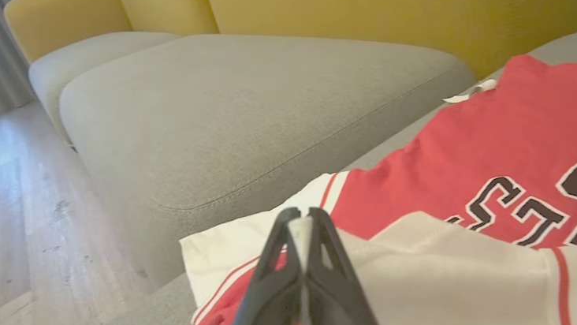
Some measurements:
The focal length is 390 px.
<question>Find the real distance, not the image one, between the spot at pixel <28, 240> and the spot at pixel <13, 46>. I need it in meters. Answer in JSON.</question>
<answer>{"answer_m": 2.345}</answer>
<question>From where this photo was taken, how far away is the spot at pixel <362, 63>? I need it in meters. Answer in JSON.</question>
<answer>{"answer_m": 0.610}</answer>
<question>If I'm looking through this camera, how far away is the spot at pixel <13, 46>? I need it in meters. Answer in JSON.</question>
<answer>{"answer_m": 2.830}</answer>
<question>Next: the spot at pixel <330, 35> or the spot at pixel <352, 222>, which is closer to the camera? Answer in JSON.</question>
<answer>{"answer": "spot at pixel <352, 222>"}</answer>
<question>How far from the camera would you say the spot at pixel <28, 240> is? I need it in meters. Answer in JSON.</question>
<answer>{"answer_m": 1.124}</answer>
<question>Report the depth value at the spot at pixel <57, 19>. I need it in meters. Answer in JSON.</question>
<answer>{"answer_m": 2.164}</answer>
